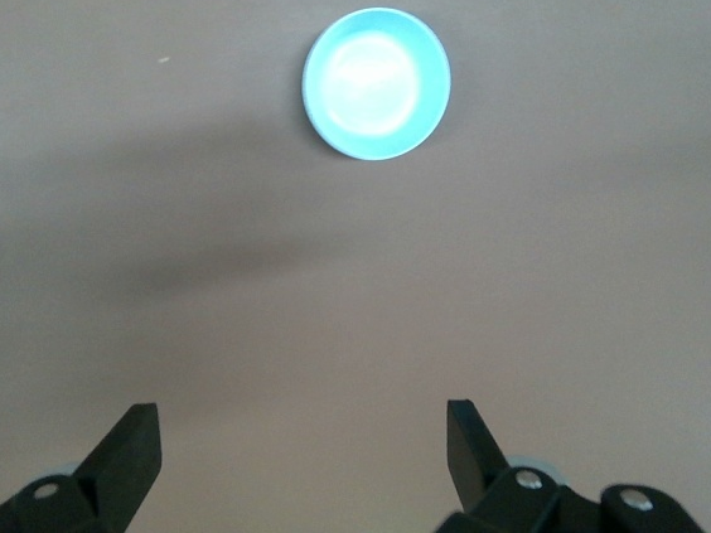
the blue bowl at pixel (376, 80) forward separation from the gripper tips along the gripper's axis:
28.6 centimeters
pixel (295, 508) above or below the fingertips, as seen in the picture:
below
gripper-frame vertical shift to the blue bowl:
up 16.2 centimeters
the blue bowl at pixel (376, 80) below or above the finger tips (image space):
above
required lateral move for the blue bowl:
right
